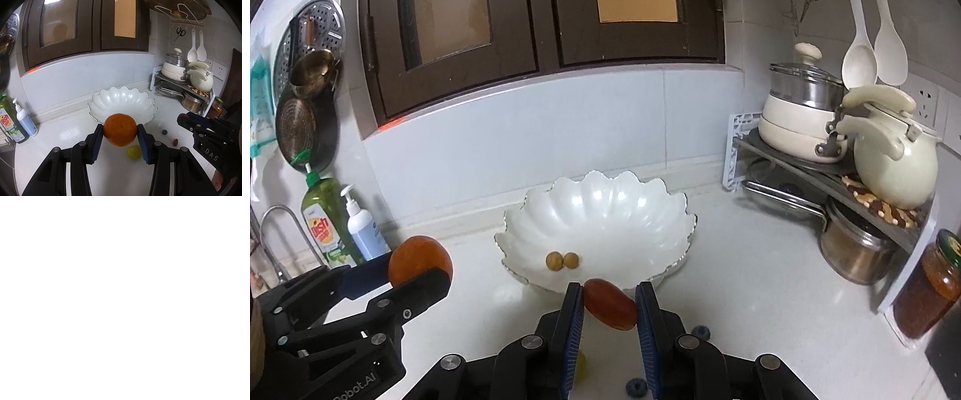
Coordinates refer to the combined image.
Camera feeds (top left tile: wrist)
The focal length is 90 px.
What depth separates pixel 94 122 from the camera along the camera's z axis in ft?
1.25

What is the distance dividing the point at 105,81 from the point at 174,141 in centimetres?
42.0

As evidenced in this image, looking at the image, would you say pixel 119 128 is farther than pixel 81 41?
No

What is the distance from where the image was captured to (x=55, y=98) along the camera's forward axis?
356 millimetres

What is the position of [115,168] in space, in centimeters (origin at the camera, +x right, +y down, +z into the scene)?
(-1.2, 19.6, 22.4)

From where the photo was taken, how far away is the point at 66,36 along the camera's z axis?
30.4cm

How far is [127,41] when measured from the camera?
0.47 meters

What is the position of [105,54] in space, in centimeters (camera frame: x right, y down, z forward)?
(-6.7, -22.9, 39.5)

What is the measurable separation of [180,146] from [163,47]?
0.65 meters

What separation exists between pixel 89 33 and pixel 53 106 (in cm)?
39.7

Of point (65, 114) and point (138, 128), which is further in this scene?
point (65, 114)

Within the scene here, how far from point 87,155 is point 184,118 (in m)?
0.15

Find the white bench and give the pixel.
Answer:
(60, 135)

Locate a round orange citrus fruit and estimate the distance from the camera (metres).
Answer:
[120,130], 0.103 metres

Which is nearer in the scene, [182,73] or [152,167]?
[152,167]

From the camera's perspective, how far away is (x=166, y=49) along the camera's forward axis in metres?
0.57

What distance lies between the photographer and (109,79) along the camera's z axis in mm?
473

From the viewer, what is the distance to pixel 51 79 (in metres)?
0.31

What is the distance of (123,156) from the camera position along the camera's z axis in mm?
259
